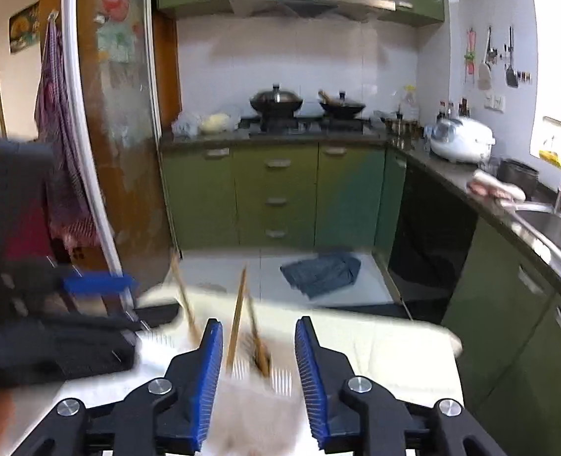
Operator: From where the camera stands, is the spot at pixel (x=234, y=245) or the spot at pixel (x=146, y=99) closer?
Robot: the spot at pixel (x=146, y=99)
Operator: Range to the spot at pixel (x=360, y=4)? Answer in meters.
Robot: approximately 1.33 m
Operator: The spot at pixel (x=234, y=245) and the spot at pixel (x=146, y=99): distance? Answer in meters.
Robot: approximately 1.04 m
